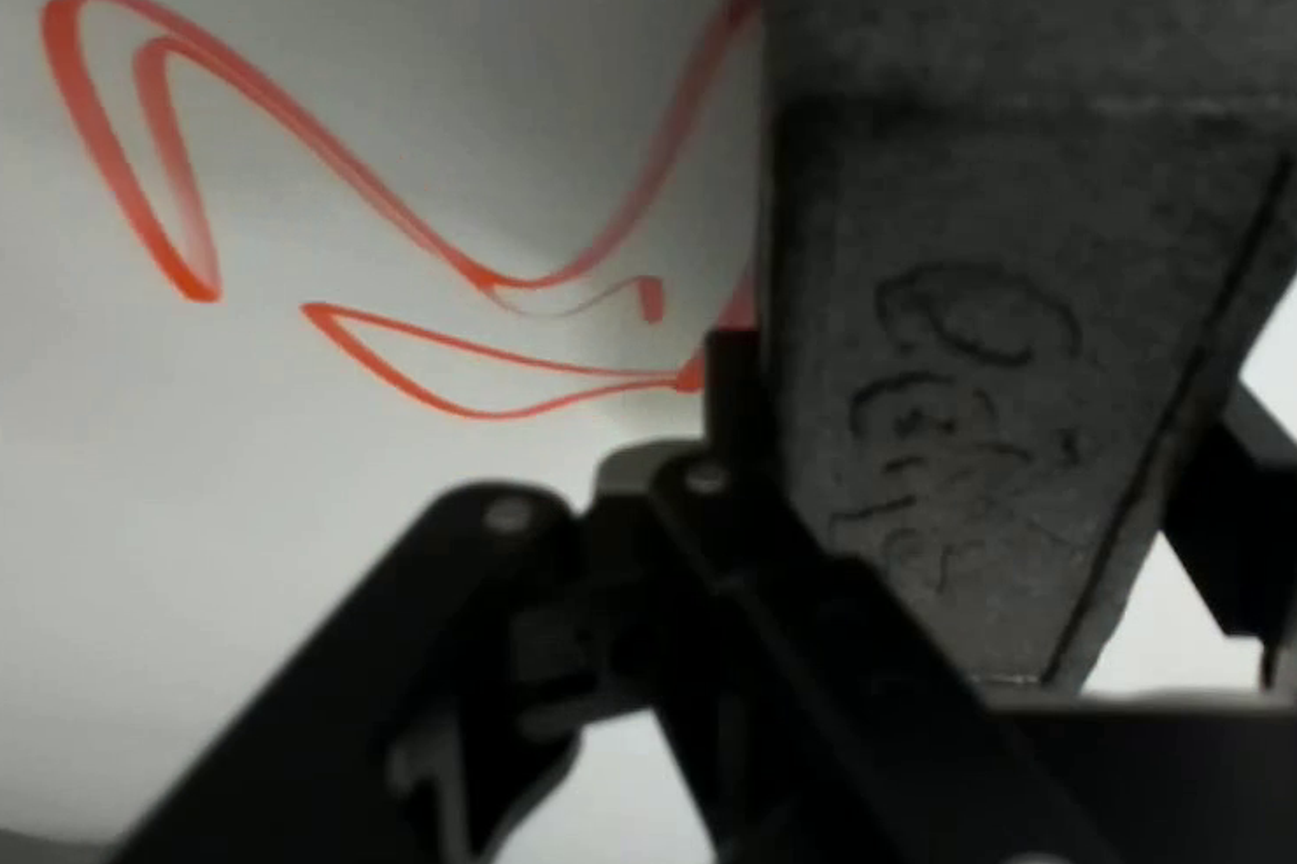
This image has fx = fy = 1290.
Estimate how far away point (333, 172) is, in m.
0.181
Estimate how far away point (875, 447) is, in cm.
13.8
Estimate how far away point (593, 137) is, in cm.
17.2
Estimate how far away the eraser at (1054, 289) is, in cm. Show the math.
Actual size ~ 4.7 cm
Edge pixels: (760, 286), (1286, 293)
Size in pixels = sqrt((1286 - 760)**2 + (293 - 286)**2) = 526 px
Distance from the camera = focal length * actual size / size in pixels = 1290 * 4.7 / 526 = 11.5 cm
